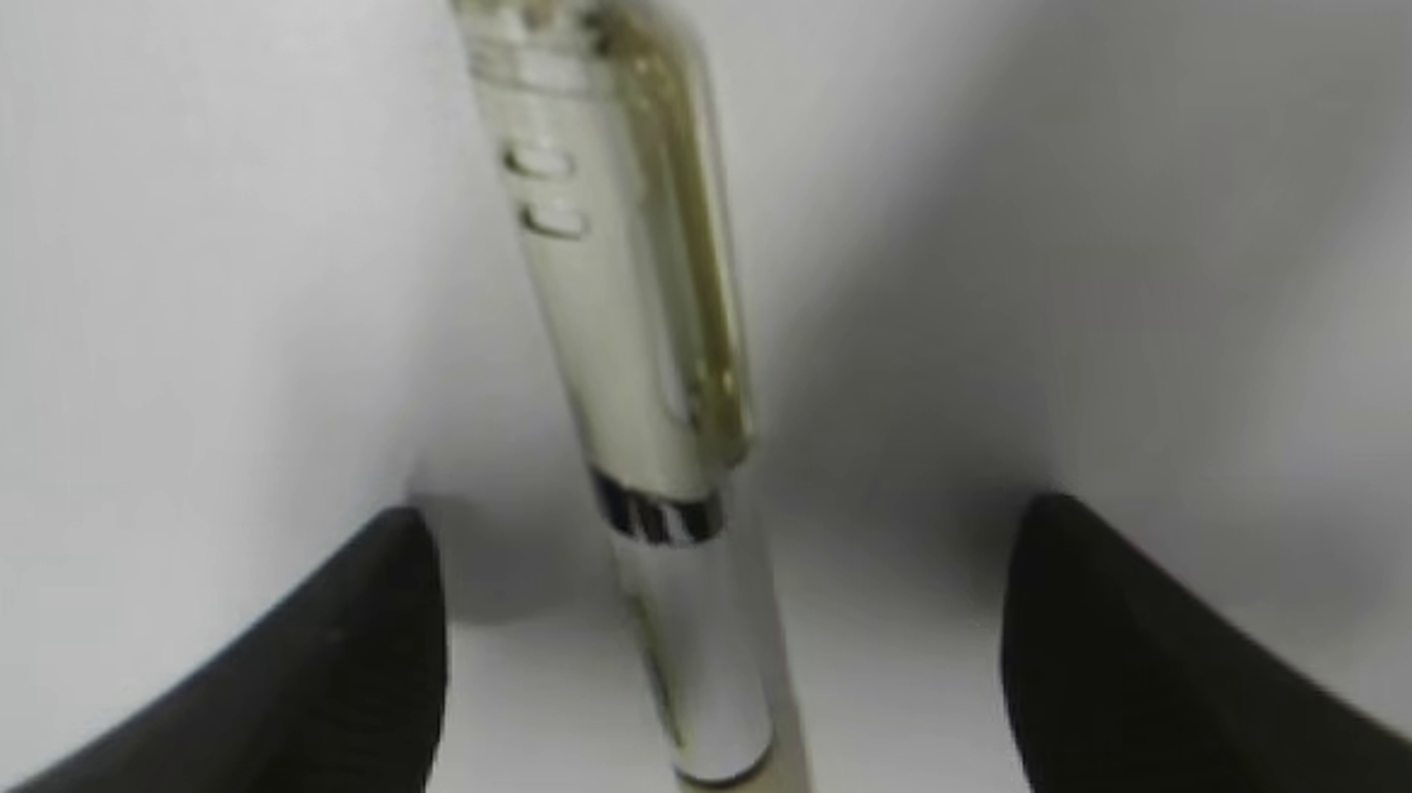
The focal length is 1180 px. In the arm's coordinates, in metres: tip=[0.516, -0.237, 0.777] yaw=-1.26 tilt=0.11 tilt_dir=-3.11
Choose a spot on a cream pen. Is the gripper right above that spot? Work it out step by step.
Cream pen: pixel (651, 419)
Spot straight below the gripper: (728, 597)
Error right in the picture ~ -0.007 m
Error up in the picture ~ 0.026 m
Picture right, in the arm's axes = (cos(yaw), sin(yaw)) = (cos(-1.26), sin(-1.26)) = (0.306, -0.952)
Picture up, in the arm's axes = (-sin(yaw), cos(yaw)) = (0.952, 0.306)
Move = error right * picture right + error up * picture up = -0.007 * (0.306, -0.952) + 0.026 * (0.952, 0.306) = (0.023, 0.015) m
New position = tip + move = (0.516, -0.237) + (0.023, 0.015) = (0.539, -0.222) m
Length of the move = sqrt(0.023**2 + 0.015**2) = 0.027 m
Lined up (within 0.02 m)? 0.027 >= 0.02, so no
